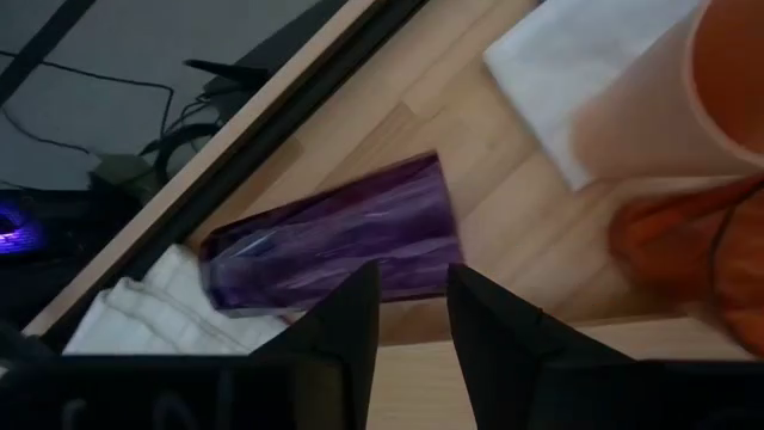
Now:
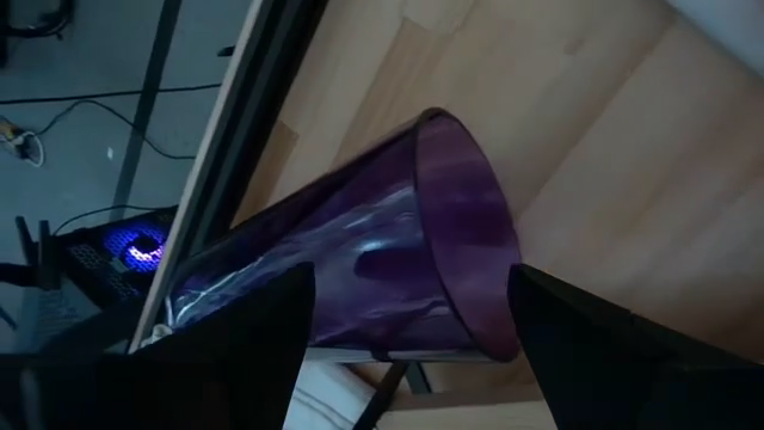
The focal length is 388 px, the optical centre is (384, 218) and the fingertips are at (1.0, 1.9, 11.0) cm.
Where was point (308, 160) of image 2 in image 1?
[307, 170]
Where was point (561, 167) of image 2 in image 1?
[474, 211]
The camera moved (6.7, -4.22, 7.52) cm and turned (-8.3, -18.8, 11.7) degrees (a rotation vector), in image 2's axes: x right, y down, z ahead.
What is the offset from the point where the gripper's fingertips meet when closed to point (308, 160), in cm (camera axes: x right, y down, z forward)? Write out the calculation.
Match in image 1: (307, 170)
Lens distortion: small
Corrected for the turn = (307, 170) rotated by (8.3, 18.8, -11.7) degrees = (420, 116)
Shift in x = 420 - 308 = 112 px
Pixels from centre = 420 - 384 = 36 px
Depth = (focal length * move right - pixels from centre * move ahead) / shift = (388 * 6.7 - 36 * 7.52) / 112 = (2599.6 - 270.72) / 112 = 2328.88 / 112 = 20.8 cm
Right of the camera = (x - centre x) * depth / focal length = (308 - 384) * 20.8 / 388 = -4.1 cm
Down from the camera = (y - centre y) * depth / focal length = (160 - 218) * 20.8 / 388 = -3.1 cm
Offset = (right, down, depth) - fingertips = (-4.1, -3.1, 20.8) - (1.0, 1.9, 11.0) = (-5.1, -5.0, 9.8) cm
Would the fingertips close on that exact spot? no
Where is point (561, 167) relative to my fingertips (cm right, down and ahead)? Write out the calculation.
Match in image 1: (474, 211)
Lens distortion: small
Corrected for the turn = (474, 211) rotated by (8.3, 18.8, -11.7) degrees = (617, 113)
Shift in x = 617 - 561 = 56 px
Pixels from centre = 617 - 384 = 233 px
Depth = (focal length * move right - pixels from centre * move ahead) / shift = (388 * 6.7 - 233 * 7.52) / 56 = (2599.6 - 1752.16) / 56 = 847.44 / 56 = 15.1 cm
Right of the camera = (x - centre x) * depth / focal length = (561 - 384) * 15.1 / 388 = 6.9 cm
Down from the camera = (y - centre y) * depth / focal length = (167 - 218) * 15.1 / 388 = -2.0 cm
Offset = (right, down, depth) - fingertips = (6.9, -2.0, 15.1) - (1.0, 1.9, 11.0) = (5.9, -3.9, 4.1) cm
Would the fingertips close on that exact spot? no
